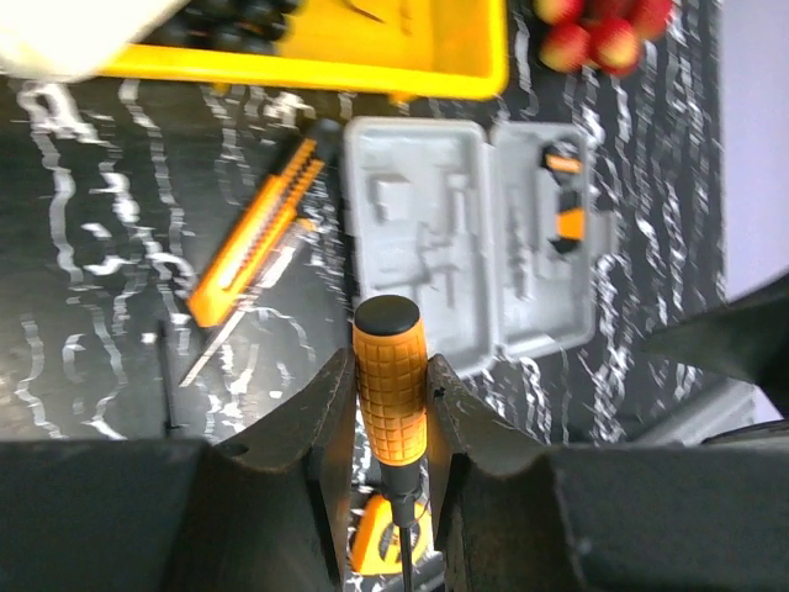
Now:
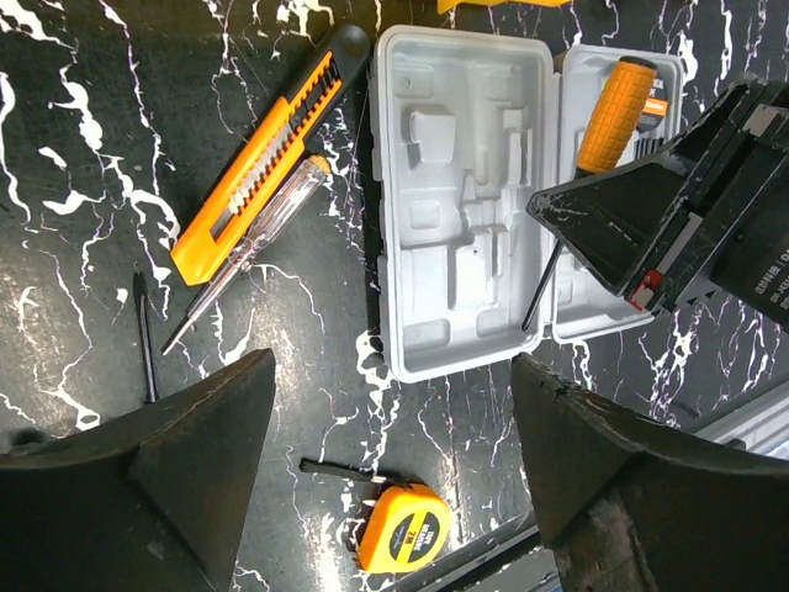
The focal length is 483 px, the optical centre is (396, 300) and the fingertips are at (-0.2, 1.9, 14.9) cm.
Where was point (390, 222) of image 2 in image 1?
[363, 268]
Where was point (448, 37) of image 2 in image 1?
[400, 123]
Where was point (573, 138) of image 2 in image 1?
[507, 193]
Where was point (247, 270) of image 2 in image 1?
[249, 313]
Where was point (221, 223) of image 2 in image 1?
[227, 276]
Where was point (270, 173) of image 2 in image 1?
[266, 234]
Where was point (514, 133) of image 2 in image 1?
[458, 192]
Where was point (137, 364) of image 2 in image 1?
[159, 395]
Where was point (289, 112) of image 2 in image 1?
[278, 186]
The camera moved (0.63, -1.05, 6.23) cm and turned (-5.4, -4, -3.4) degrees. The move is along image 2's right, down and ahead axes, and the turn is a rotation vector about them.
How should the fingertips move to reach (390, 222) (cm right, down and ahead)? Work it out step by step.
Match in image 1: (363, 268)
Lens distortion: small
With the camera's turn undone = (363, 268) rotated by (5.4, 4, 3.4) degrees = (400, 221)
Disparity in x = 400 - 390 = 10 px
Pixels from centre = 400 - 396 = 4 px
Depth = (focal length · move right - pixels from centre · move ahead) / disparity = (483 · 0.63 - 4 · 6.23) / 10 = (304.29 - 24.92) / 10 = 279.37 / 10 = 27.9 cm
Right of the camera = (x - centre x) · depth / focal length = (390 - 396) · 27.9 / 483 = -0.3 cm
Down from the camera = (y - centre y) · depth / focal length = (222 - 300) · 27.9 / 483 = -4.5 cm
Offset = (right, down, depth) - fingertips = (-0.3, -4.5, 27.9) - (-0.2, 1.9, 14.9) = (-0.1, -6.4, 13.0) cm
Would the fingertips close on that exact spot? no
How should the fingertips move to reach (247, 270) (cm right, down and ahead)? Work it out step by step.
Match in image 1: (249, 313)
Lens distortion: small
With the camera's turn undone = (249, 313) rotated by (5.4, 4, 3.4) degrees = (286, 260)
Disparity in x = 286 - 247 = 39 px
Pixels from centre = 286 - 396 = -110 px
Depth = (focal length · move right - pixels from centre · move ahead) / disparity = (483 · 0.63 - (-110) · 6.23) / 39 = (304.29 - (-685.3)) / 39 = 989.59 / 39 = 25.4 cm
Right of the camera = (x - centre x) · depth / focal length = (247 - 396) · 25.4 / 483 = -7.8 cm
Down from the camera = (y - centre y) · depth / focal length = (270 - 300) · 25.4 / 483 = -1.6 cm
Offset = (right, down, depth) - fingertips = (-7.8, -1.6, 25.4) - (-0.2, 1.9, 14.9) = (-7.6, -3.5, 10.5) cm
Would the fingertips close on that exact spot? no
